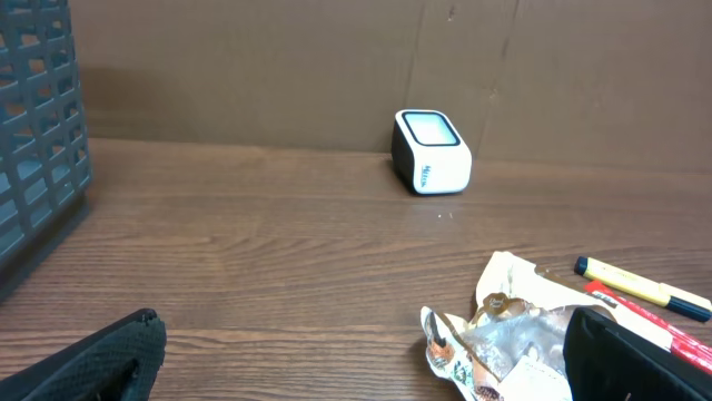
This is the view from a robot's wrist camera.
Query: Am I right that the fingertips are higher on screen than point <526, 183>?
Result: no
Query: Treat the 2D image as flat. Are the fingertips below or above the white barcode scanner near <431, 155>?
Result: below
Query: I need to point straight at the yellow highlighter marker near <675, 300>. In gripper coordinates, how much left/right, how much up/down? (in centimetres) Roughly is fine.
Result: 31 cm right, 17 cm down
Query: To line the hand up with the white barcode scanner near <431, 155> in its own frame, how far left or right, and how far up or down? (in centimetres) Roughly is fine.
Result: 10 cm right, 9 cm down
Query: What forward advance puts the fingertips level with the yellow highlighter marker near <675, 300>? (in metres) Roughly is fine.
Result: 0.20 m
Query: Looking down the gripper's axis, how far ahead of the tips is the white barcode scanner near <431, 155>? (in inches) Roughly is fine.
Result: 16 in
